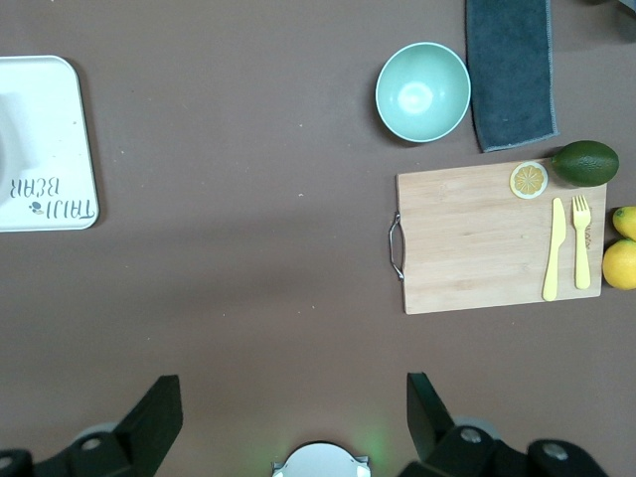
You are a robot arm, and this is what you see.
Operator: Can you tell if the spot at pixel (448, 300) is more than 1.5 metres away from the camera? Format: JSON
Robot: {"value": false}
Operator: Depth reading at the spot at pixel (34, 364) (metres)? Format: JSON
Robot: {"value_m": 0.698}
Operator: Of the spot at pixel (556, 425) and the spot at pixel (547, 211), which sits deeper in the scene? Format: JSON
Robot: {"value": "spot at pixel (556, 425)"}
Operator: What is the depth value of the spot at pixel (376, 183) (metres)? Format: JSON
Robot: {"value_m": 0.618}
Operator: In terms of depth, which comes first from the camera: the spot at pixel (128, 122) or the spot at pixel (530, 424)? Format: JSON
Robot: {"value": "spot at pixel (128, 122)"}
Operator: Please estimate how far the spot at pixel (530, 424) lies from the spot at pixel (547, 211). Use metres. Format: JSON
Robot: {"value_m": 0.404}
